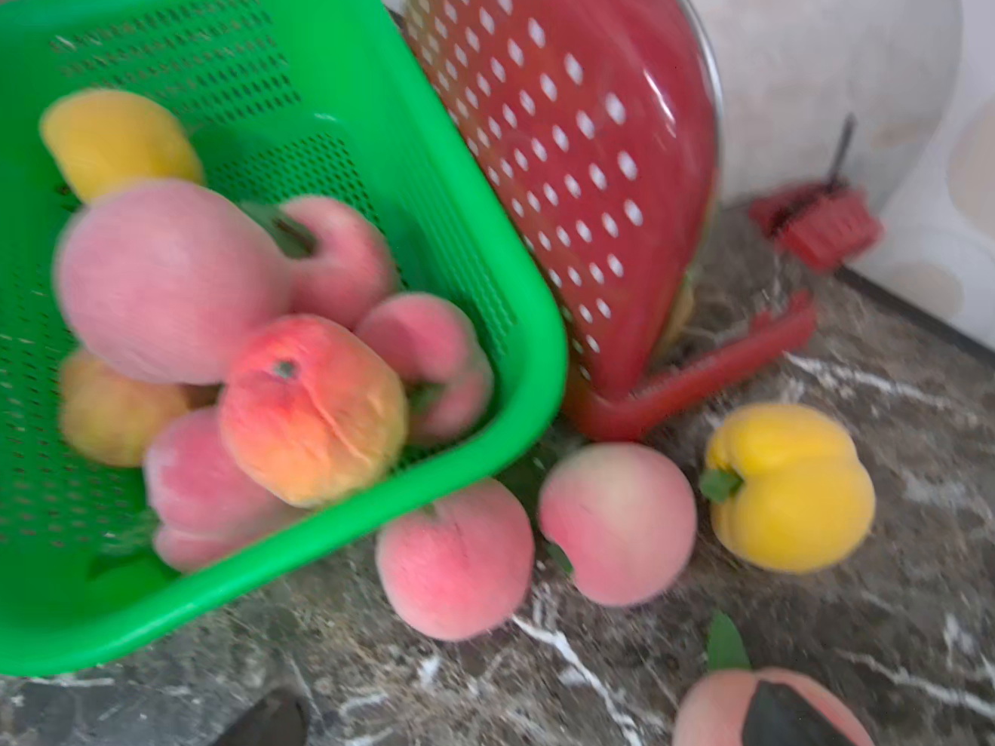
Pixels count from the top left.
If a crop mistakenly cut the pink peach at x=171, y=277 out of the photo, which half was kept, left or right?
right
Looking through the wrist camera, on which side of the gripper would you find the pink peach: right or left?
left
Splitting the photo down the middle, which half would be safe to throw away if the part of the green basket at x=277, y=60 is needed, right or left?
right
